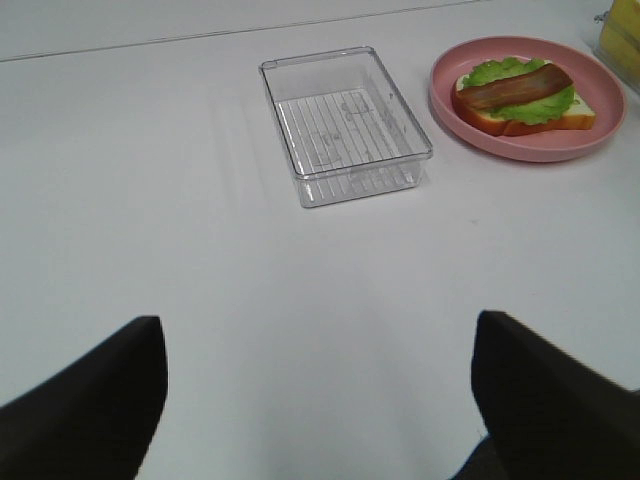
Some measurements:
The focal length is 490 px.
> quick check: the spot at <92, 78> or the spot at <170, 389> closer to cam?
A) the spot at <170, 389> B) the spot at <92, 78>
A
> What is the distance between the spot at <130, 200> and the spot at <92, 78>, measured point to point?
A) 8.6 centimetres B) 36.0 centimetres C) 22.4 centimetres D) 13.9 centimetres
C
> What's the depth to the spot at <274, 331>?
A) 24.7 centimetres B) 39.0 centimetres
B
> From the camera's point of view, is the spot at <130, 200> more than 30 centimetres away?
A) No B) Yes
B
